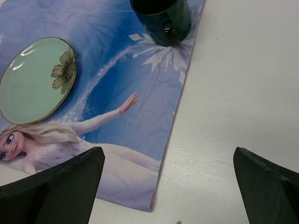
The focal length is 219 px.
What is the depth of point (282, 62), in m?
0.334
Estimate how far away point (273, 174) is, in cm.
9.3
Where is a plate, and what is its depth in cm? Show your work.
Pixel: (38, 79)
Opposite edges: (6, 119), (68, 43)
Apparent span = √((68 - 6)² + (119 - 43)²) = 98 px
Real span ≈ 20.1 cm
Distance from the camera = focal length · real span / apparent span = 219 · 20.1 / 98 = 44.9 cm
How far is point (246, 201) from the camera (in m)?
0.123
